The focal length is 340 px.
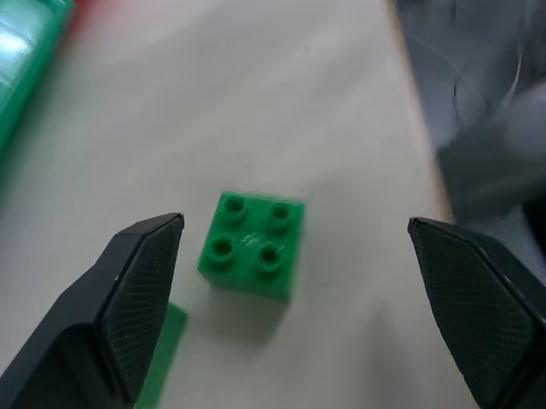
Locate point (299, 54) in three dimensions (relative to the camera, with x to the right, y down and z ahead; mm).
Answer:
(16, -90, 200)

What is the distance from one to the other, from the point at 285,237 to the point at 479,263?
64mm

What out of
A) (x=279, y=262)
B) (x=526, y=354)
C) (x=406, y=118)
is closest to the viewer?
(x=526, y=354)

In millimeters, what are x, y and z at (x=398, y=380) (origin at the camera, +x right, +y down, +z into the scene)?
(39, 54, 103)

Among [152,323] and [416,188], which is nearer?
[152,323]

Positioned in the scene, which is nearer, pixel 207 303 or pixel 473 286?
pixel 473 286

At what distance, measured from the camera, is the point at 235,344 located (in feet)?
0.402

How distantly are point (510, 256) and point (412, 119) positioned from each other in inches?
4.36

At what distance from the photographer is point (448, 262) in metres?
0.081

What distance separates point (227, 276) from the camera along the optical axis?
0.118 meters

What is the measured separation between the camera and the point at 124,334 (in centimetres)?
6.3

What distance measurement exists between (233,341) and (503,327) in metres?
0.088

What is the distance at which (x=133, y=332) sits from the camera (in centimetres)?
6.7

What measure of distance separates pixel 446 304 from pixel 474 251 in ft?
0.056

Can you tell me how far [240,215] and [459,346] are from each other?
78 mm

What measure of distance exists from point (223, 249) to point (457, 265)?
0.076 meters

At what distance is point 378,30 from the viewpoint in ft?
0.667

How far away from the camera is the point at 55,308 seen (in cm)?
5.8

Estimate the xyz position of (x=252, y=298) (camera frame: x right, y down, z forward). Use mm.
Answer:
(-8, 36, 129)

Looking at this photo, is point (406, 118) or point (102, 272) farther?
point (406, 118)

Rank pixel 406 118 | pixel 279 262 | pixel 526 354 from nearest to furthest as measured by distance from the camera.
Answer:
1. pixel 526 354
2. pixel 279 262
3. pixel 406 118

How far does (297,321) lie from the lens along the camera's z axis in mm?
123

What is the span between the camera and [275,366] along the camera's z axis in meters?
0.117
